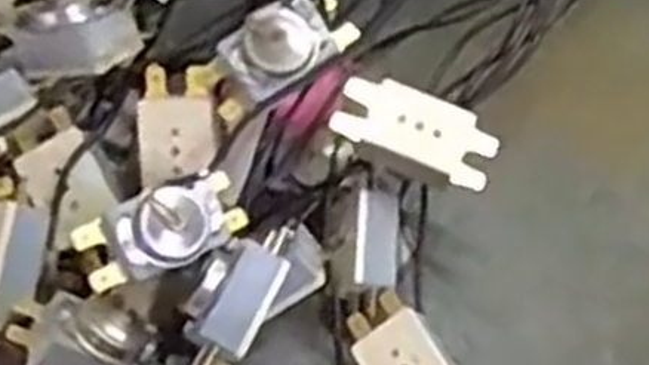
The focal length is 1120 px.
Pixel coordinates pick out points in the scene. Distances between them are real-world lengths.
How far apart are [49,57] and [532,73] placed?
0.674 ft

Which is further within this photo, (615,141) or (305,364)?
(615,141)

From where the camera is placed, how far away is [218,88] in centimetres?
41.7

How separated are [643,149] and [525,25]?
0.254 feet

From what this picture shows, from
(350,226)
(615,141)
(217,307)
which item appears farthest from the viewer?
(615,141)

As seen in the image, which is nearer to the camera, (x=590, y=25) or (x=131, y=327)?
(x=131, y=327)

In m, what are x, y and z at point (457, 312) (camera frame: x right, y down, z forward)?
(0.052, 0.051, 0.438)

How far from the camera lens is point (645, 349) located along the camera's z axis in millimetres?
413

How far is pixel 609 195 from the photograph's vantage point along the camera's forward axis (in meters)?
0.463

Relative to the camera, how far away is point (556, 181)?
46.8 centimetres

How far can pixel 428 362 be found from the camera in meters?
0.397

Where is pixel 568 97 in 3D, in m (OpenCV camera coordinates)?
(0.108, -0.038, 0.490)

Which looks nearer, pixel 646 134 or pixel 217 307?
pixel 217 307

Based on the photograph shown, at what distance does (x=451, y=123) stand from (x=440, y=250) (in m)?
0.062

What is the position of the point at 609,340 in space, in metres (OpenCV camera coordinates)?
(0.109, 0.060, 0.419)

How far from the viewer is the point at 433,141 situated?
41.4 cm

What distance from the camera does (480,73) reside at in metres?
0.451

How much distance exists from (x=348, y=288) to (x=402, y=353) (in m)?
0.036

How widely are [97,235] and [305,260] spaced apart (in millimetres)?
79

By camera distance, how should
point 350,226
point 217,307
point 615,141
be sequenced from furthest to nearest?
point 615,141 > point 350,226 > point 217,307

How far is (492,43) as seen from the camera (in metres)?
0.464

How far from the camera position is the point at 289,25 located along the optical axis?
40.5cm
